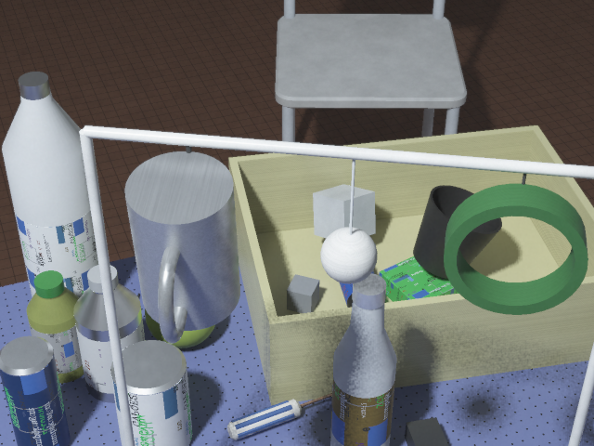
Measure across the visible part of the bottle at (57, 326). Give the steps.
Actual size: about 4.8 cm
Opposite edges: (30, 328), (75, 325)
Apparent size = sqrt((75 - 30)^2 + (328 - 325)^2) = 45 px
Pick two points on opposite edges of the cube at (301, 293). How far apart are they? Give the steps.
Actual size: about 3.8 cm
Opposite edges: (287, 293), (318, 293)
Apparent size = 318 - 287 = 31 px
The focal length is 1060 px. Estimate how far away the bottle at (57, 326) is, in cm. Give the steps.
Distance = focal length * actual size / apparent size = 1060 * 4.8 / 45 = 113.1 cm
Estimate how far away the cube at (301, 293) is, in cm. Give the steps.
Distance = focal length * actual size / apparent size = 1060 * 3.8 / 31 = 129.9 cm
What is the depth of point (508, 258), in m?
1.330
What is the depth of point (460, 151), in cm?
134.8
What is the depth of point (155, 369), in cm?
103.0
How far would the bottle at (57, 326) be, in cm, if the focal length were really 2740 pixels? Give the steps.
Distance = focal length * actual size / apparent size = 2740 * 4.8 / 45 = 292.3 cm
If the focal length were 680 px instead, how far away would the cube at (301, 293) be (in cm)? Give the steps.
Distance = focal length * actual size / apparent size = 680 * 3.8 / 31 = 83.4 cm
